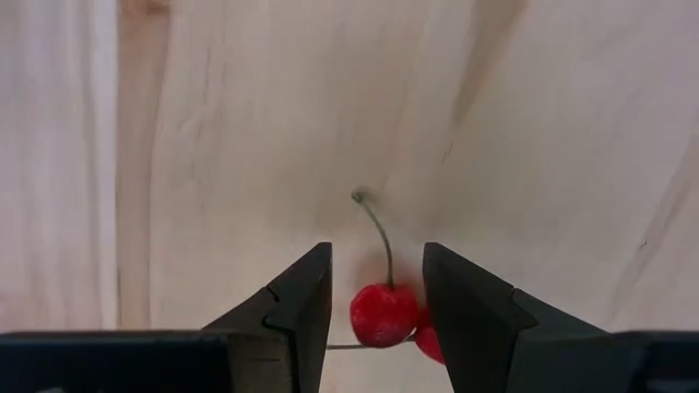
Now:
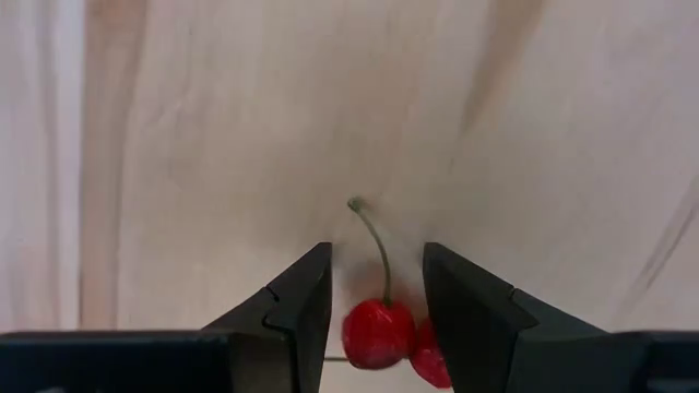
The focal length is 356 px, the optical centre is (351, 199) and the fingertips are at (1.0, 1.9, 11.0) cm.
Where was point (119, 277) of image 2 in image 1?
[151, 273]
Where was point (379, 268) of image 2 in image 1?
[383, 254]
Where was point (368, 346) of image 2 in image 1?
[374, 326]
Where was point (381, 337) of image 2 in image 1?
[386, 318]
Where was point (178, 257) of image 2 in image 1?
[203, 251]
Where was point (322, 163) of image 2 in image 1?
[328, 158]
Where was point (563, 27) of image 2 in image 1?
[544, 25]
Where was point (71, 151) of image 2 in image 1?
[108, 158]
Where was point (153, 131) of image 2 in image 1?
[178, 137]
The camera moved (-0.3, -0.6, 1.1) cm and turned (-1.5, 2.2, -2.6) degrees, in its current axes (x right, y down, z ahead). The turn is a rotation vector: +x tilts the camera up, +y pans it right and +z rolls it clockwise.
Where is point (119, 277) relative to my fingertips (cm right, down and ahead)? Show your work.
Same point in image 1: (151, 273)
Lens distortion: small
Without the rotation = (151, 273) rotated by (1.5, -2.2, 2.6) degrees = (131, 255)
Parallax in y = 255 - 277 = -22 px
Pixels from centre = 255 - 199 = 56 px
Depth = (focal length · move down - pixels from centre · move ahead) / parallax = (356 · (-0.6) - 56 · 1.1) / (-22) = (-213.6 - 61.6) / (-22) = -275.2 / (-22) = 12.5 cm
Right of the camera ≈ -8.3 cm
Down from the camera ≈ 2.8 cm
From the fingertips = (right, down, depth) - fingertips = (-8.3, 2.8, 12.5) - (1.0, 1.9, 11.0) = (-9.3, 0.9, 1.5) cm
Between the fingers? no
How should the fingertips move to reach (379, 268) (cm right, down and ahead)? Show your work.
Same point in image 1: (383, 254)
Lens distortion: small
Without the rotation = (383, 254) rotated by (1.5, -2.2, 2.6) degrees = (367, 245)
Parallax in y = 245 - 268 = -23 px
Pixels from centre = 245 - 199 = 46 px
Depth = (focal length · move down - pixels from centre · move ahead) / parallax = (356 · (-0.6) - 46 · 1.1) / (-23) = (-213.6 - 50.6) / (-23) = -264.2 / (-23) = 11.5 cm
Right of the camera = (x - centre x) · depth / focal length = (379 - 351) · 11.5 / 356 = 0.9 cm
Down from the camera = (y - centre y) · depth / focal length = (268 - 199) · 11.5 / 356 = 2.2 cm
From the fingertips = (right, down, depth) - fingertips = (0.9, 2.2, 11.5) - (1.0, 1.9, 11.0) = (-0.1, 0.3, 0.5) cm
Between the fingers? yes
